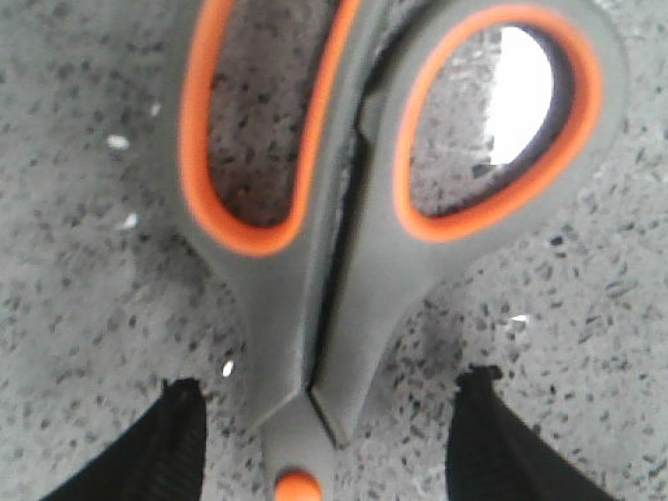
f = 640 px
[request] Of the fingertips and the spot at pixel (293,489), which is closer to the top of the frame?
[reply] the fingertips
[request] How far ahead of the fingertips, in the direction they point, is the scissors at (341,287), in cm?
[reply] 2
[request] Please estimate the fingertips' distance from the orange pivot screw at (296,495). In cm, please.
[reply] 3
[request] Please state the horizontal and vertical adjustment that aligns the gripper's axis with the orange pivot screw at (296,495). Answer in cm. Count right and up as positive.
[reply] [-1, -3]
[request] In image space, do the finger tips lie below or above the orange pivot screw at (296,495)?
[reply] above
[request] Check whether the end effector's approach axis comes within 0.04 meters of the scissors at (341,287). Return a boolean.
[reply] true
